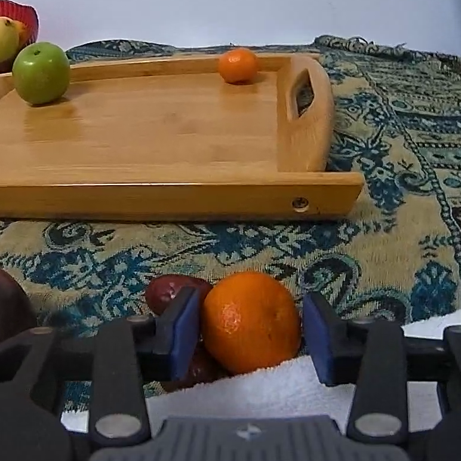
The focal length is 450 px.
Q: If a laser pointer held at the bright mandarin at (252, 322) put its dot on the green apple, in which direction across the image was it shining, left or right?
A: left
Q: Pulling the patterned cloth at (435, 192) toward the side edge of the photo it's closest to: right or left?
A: right
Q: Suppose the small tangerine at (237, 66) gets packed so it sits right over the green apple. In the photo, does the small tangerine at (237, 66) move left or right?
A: left
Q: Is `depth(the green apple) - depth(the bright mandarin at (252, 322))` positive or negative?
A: positive
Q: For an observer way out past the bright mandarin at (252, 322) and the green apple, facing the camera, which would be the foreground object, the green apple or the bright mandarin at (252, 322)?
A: the green apple
